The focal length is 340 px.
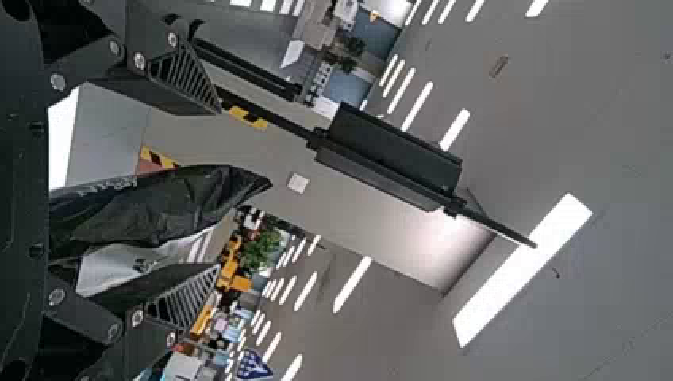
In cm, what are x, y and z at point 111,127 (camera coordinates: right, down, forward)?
(-135.2, -36.6, 204.5)

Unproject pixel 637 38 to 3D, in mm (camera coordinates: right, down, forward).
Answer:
(1889, -946, 2148)

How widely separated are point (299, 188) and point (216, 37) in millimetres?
1517

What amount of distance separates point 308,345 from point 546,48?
5.674m

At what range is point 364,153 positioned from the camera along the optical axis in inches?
65.46

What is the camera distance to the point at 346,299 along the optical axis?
5311mm

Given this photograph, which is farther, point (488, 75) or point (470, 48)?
point (470, 48)

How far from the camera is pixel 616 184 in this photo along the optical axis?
184.1 centimetres

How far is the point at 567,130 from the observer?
2375mm

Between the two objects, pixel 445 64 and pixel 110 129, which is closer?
pixel 110 129

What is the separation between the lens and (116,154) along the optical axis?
87.75 inches

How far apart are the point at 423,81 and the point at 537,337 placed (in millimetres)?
5718

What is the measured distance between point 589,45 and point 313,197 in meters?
2.353

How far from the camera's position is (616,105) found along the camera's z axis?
2.074m

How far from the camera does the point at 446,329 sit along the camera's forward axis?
8.738 feet

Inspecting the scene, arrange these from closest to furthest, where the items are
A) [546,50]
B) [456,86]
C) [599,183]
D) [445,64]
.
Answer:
[599,183] → [546,50] → [456,86] → [445,64]

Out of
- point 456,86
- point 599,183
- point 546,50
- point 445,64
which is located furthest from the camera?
point 445,64

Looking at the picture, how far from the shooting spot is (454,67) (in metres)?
5.257

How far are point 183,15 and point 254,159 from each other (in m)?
1.035

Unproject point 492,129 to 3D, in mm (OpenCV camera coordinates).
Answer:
(1528, -584, 3365)

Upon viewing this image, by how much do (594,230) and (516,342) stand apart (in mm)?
766

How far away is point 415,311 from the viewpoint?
3.213 m

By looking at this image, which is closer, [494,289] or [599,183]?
[599,183]
